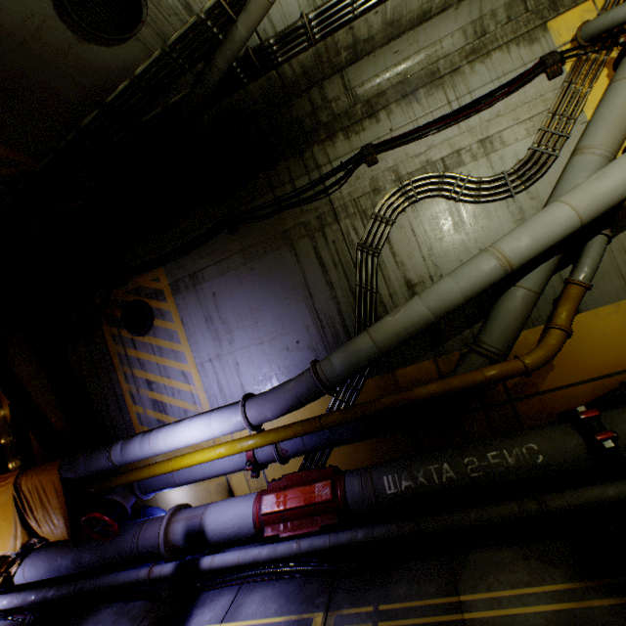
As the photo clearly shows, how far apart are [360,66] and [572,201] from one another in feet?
13.2

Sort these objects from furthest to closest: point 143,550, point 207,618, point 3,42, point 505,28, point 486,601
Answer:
point 143,550 → point 505,28 → point 207,618 → point 3,42 → point 486,601

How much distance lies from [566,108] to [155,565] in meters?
10.0

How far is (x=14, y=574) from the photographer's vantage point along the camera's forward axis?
21.5 feet

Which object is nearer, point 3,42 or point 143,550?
point 3,42

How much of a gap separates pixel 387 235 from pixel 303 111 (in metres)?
2.83

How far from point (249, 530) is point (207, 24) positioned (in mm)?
7160

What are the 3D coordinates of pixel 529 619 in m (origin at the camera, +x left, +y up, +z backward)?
(-1.96, -2.78, -2.83)

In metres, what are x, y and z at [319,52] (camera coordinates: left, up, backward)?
(-0.10, 4.05, -4.86)

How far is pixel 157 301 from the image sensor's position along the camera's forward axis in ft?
22.8

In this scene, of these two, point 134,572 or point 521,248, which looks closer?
point 521,248

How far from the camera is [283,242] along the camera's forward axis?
20.3ft

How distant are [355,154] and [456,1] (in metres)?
2.54

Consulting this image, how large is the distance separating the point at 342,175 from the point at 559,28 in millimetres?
3940

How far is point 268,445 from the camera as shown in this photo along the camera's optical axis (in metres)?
5.28

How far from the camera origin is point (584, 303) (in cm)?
494

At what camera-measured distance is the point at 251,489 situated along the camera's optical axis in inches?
256

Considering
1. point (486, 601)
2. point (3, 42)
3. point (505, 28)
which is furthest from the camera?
point (505, 28)

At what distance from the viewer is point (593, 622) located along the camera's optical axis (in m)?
2.65

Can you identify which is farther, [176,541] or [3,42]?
[176,541]

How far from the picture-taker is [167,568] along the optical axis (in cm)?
512

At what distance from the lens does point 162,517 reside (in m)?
5.93

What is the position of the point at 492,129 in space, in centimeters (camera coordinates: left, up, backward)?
(-298, 304, -519)
